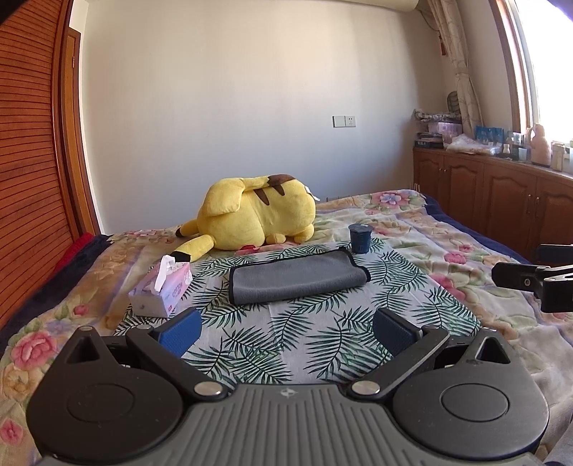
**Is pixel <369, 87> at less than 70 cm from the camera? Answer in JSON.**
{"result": false}

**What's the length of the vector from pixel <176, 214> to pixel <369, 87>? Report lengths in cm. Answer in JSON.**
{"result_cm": 165.1}

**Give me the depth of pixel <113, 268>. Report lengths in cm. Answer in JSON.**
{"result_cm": 67.3}

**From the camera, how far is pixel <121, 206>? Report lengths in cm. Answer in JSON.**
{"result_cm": 165.0}

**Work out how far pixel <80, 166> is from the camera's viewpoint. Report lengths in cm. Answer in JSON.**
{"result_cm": 136.2}

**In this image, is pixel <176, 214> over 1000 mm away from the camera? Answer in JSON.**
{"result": true}

